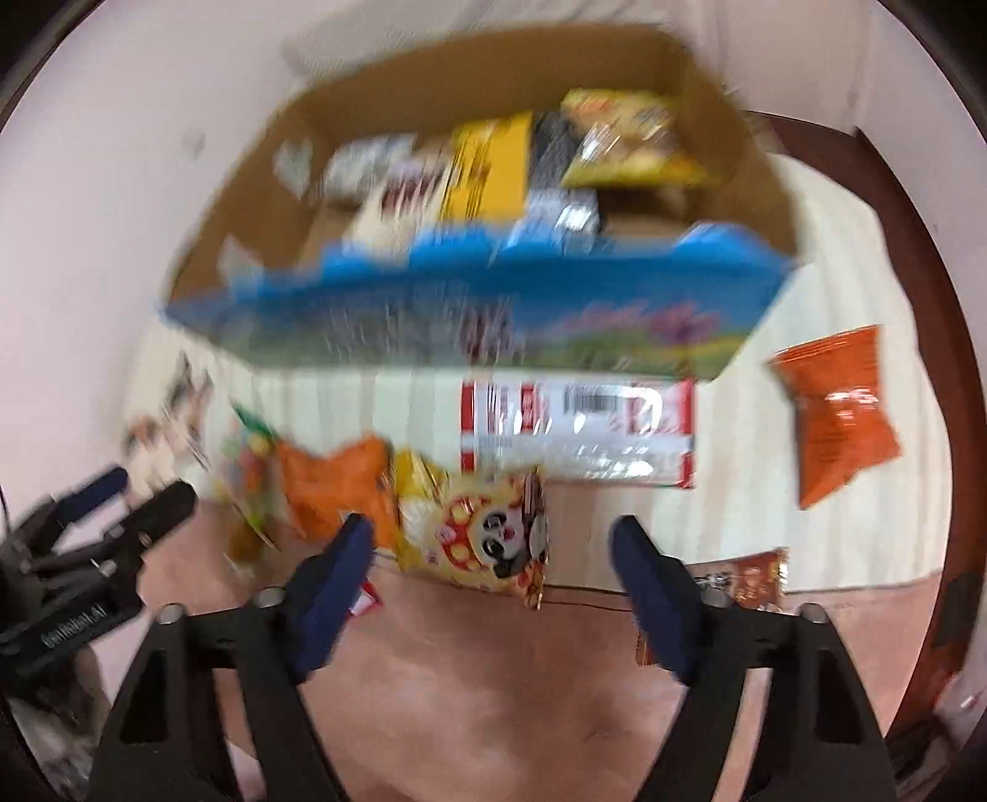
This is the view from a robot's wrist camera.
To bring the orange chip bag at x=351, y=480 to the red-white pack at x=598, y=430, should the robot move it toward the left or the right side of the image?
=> right
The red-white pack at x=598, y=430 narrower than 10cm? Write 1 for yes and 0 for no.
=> 1
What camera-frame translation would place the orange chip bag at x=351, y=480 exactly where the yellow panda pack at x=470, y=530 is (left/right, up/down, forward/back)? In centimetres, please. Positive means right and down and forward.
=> +8.3, +2.2, -3.1
